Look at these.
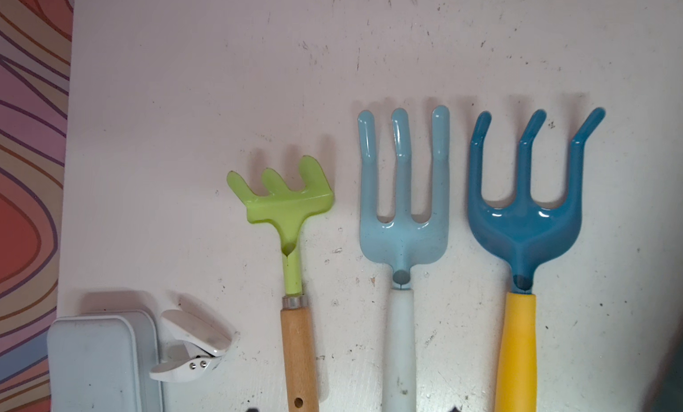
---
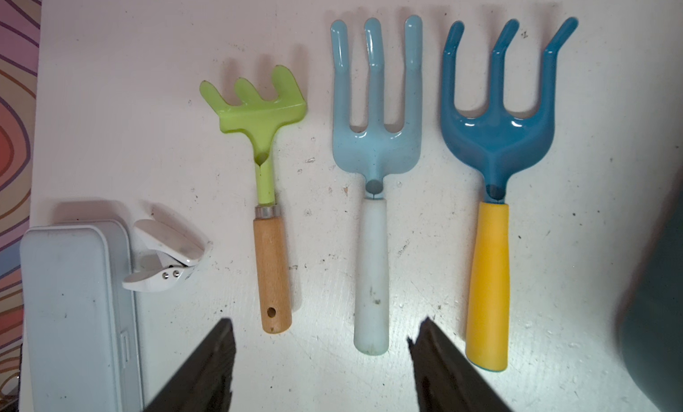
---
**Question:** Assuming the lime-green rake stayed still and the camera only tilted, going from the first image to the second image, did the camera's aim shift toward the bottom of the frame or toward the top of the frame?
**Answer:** toward the bottom of the frame

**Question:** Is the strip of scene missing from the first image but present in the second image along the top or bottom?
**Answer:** bottom

